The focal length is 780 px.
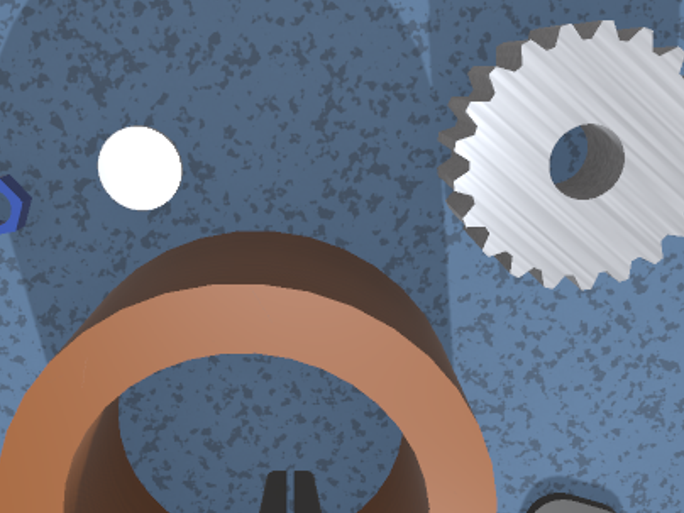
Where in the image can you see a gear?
(617, 170)

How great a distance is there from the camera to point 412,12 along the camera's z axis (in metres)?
0.181

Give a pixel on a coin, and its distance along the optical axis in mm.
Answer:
[139,168], 185 mm

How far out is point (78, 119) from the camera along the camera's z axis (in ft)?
0.602

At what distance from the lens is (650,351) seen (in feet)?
0.666

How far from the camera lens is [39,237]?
190mm

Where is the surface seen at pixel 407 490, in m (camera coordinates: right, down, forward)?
(0.016, 0.057, 0.188)

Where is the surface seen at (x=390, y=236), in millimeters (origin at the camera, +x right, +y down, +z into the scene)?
(12, -5, 193)

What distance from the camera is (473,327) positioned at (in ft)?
0.655

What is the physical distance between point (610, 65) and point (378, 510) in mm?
121

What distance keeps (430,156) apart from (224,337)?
72 millimetres

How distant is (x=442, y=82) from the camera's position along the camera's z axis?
0.185 metres

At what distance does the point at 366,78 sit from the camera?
0.604ft

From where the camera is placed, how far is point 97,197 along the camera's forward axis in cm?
18.8
